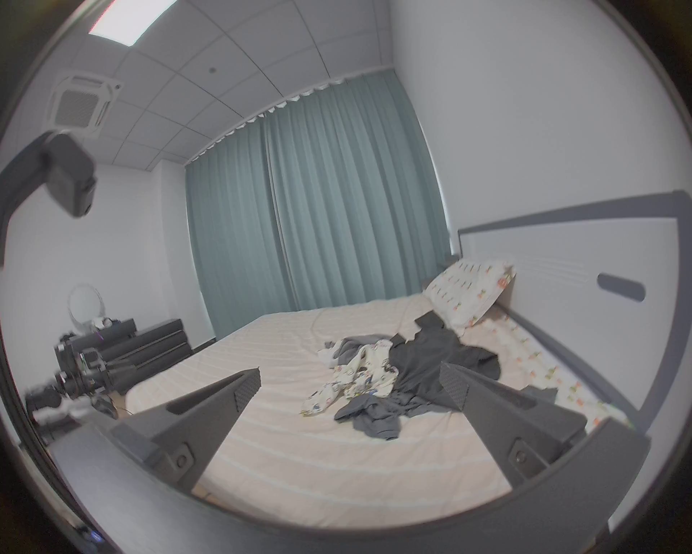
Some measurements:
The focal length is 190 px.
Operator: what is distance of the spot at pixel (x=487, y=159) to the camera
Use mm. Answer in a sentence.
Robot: In this image, the depth of the spot at pixel (x=487, y=159) is roughly 667 mm.
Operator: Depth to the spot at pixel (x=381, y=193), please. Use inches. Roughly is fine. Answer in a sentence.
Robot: Measured from the camera, the spot at pixel (x=381, y=193) is 66 in away.
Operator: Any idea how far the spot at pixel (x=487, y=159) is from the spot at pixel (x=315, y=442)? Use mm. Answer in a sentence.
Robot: The straight-line distance between the spot at pixel (x=487, y=159) and the spot at pixel (x=315, y=442) is 1279 mm.
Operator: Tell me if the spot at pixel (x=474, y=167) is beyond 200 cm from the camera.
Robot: No
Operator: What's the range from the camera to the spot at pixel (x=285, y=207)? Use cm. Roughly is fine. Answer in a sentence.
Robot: The estimated depth of the spot at pixel (x=285, y=207) from the camera is 190 cm.
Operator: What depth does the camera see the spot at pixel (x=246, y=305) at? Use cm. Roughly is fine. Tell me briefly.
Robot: The depth of the spot at pixel (x=246, y=305) is 223 cm.
